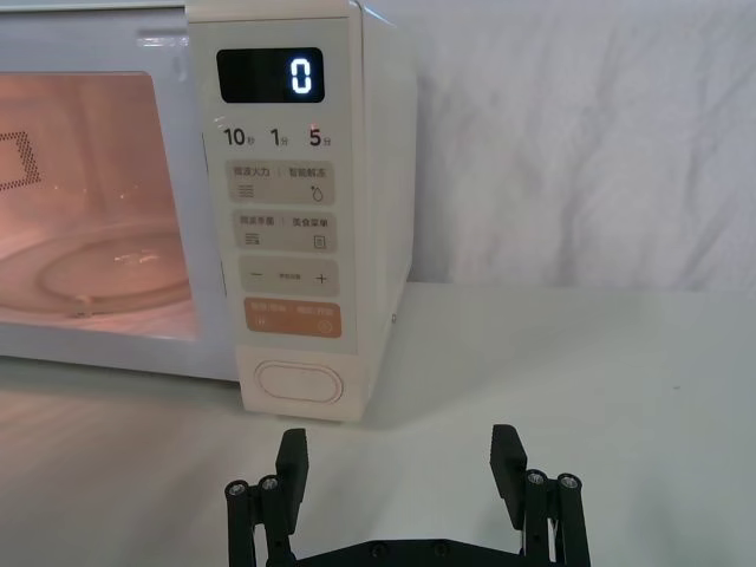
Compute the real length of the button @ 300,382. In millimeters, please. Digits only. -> 59
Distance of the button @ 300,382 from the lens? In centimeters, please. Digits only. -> 29
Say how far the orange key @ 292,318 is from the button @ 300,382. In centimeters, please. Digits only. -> 5
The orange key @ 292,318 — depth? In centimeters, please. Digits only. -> 28
